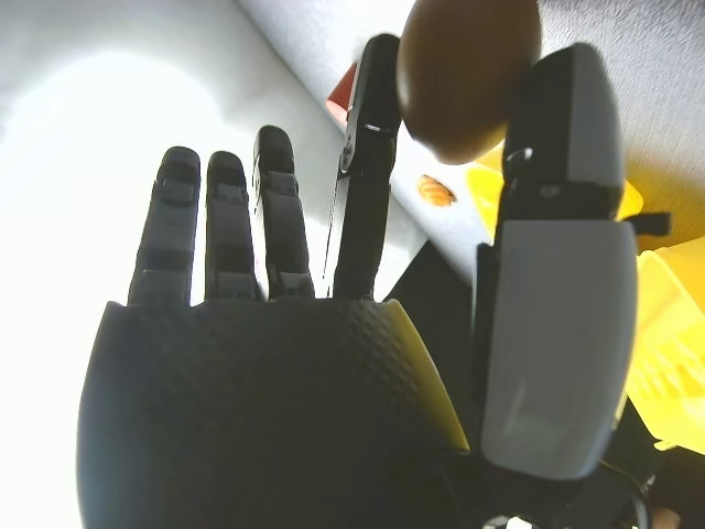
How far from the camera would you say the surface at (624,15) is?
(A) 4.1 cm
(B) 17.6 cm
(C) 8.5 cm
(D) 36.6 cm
(C)
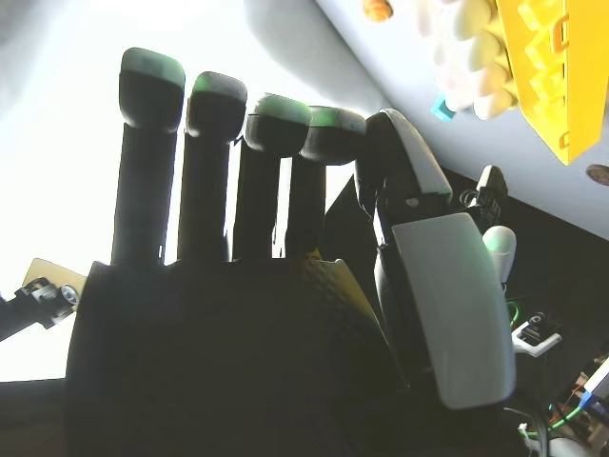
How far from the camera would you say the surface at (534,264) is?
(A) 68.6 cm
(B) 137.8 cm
(A)
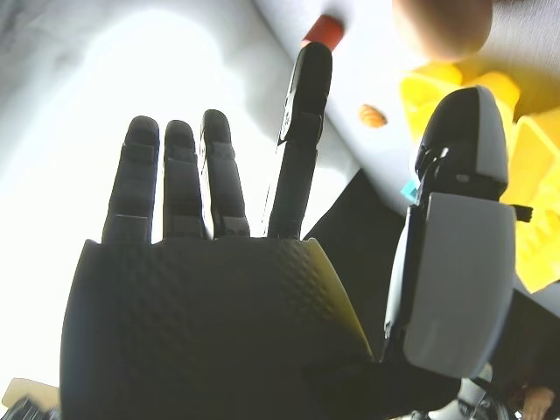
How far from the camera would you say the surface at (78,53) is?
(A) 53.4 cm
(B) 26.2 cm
(B)
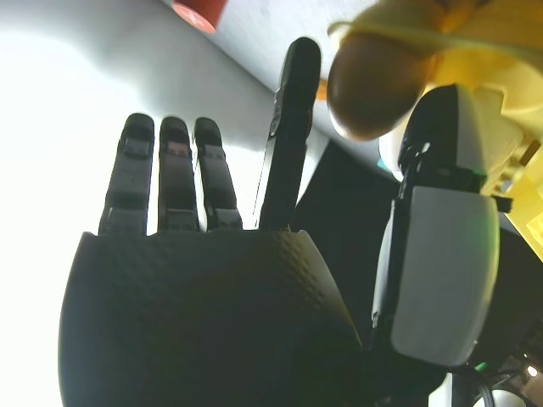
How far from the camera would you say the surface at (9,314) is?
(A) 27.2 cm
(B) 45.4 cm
(A)
